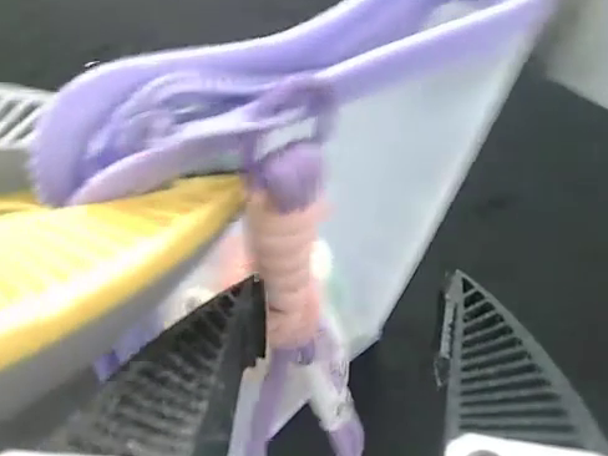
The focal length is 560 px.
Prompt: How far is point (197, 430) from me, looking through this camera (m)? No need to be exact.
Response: 0.09m

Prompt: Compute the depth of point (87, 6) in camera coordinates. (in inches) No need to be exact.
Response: 16in

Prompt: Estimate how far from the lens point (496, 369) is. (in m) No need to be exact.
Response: 0.10m

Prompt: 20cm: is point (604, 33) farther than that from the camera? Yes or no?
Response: Yes

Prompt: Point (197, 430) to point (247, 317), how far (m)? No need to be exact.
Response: 0.03m

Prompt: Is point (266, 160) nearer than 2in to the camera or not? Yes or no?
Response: No

